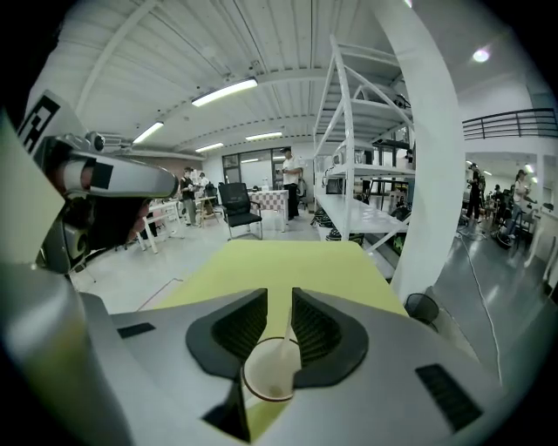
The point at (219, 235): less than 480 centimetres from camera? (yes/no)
Yes.
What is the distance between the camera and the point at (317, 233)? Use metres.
About 2.384 metres.
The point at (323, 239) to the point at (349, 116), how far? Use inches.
About 55.4 inches.
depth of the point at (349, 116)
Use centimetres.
About 56.8 centimetres.
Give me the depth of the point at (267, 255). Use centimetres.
About 51.3 centimetres.
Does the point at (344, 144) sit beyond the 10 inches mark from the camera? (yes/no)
Yes.
